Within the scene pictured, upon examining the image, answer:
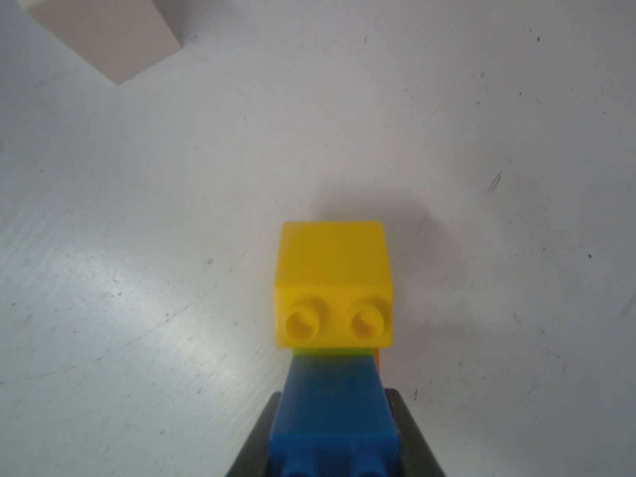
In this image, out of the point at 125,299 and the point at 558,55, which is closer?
the point at 125,299

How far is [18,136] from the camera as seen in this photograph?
0.101m

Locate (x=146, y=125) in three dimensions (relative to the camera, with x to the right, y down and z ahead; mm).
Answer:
(-71, -43, 107)

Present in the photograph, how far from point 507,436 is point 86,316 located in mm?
208

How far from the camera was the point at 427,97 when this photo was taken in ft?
0.414

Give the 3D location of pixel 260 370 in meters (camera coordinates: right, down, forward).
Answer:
(-0.026, 0.056, 0.120)

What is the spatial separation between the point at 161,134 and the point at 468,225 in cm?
14.3

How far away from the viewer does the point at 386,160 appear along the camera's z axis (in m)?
0.124

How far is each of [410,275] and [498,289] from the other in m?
0.046

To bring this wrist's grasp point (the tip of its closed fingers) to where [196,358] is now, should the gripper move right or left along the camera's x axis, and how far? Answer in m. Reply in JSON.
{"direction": "left", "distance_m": 0.055}

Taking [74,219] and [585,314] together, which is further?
[585,314]

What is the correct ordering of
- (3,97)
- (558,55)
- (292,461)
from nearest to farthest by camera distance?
1. (292,461)
2. (3,97)
3. (558,55)

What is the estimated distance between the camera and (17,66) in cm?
9.9

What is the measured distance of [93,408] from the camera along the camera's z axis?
0.110m

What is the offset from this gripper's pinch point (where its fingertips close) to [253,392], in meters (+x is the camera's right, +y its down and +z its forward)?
(-0.030, 0.013, 0.026)

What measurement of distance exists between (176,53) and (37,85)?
0.180 ft

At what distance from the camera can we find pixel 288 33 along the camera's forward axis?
0.375 feet

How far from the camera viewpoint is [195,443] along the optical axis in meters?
0.118

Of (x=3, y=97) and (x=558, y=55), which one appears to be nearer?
(x=3, y=97)

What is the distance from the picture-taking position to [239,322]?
11.7 cm

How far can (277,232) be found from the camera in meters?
0.118

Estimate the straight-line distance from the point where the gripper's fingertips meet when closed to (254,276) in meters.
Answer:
0.052

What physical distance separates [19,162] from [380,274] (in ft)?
0.474

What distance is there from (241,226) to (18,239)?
3.50 inches

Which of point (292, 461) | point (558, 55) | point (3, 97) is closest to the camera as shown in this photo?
point (292, 461)

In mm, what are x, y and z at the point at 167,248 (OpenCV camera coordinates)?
(-64, 4, 111)

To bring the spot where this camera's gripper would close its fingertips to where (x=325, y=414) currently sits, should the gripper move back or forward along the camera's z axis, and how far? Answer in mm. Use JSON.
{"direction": "back", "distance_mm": 23}
